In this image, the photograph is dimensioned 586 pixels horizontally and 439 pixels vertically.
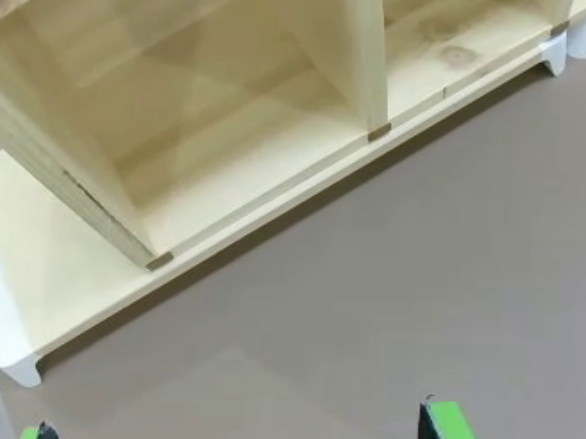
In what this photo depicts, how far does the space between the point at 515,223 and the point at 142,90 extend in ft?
1.065

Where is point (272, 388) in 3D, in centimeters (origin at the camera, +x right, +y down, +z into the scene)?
(-1.5, 12.8, 48.2)

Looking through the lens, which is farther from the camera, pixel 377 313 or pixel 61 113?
pixel 377 313

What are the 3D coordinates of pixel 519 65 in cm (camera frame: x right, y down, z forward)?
(18.5, -12.7, 49.8)

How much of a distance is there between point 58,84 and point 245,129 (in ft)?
0.480

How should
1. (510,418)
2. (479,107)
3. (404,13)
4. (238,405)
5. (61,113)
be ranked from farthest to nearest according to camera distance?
(479,107) > (404,13) > (238,405) > (510,418) > (61,113)

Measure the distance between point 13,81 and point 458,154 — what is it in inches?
14.21

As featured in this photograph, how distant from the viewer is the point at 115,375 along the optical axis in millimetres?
502

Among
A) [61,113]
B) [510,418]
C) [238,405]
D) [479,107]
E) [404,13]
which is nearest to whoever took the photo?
[61,113]

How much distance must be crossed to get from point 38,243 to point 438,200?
327 millimetres

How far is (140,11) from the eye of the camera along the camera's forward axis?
1.647 feet

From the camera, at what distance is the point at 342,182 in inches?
21.09

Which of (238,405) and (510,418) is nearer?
(510,418)

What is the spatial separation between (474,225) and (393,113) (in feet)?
0.370

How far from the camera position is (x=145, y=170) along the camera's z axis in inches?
19.38

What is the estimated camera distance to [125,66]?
0.532 m

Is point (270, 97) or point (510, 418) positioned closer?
point (510, 418)

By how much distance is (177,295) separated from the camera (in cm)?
52.0

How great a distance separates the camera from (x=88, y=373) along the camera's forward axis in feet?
1.661

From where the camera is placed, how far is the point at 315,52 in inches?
19.44

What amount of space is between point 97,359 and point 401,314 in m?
0.249

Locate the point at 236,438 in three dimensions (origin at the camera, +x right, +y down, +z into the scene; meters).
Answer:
(-0.042, 0.166, 0.471)

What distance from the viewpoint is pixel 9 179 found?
527 mm
